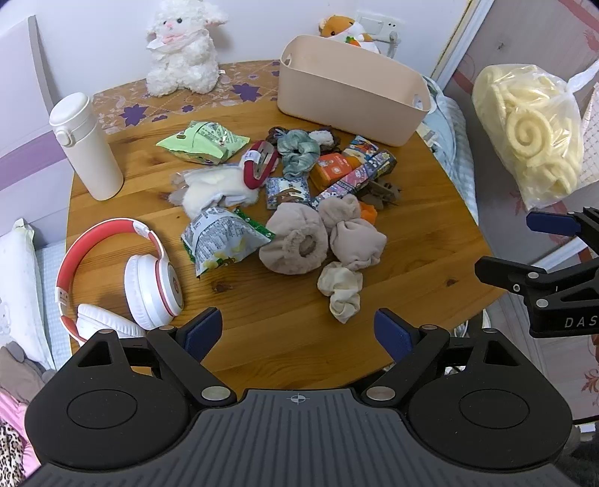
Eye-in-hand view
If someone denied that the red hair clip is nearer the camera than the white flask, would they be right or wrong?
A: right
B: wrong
A: right
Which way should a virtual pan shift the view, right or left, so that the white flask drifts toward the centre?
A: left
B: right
A: left
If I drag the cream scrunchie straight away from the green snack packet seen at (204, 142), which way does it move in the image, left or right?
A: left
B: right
B: right
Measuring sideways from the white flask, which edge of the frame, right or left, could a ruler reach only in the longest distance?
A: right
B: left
A: right
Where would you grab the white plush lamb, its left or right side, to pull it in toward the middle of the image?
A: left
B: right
B: right
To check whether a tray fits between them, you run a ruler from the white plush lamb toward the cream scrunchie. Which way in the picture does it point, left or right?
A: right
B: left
A: right
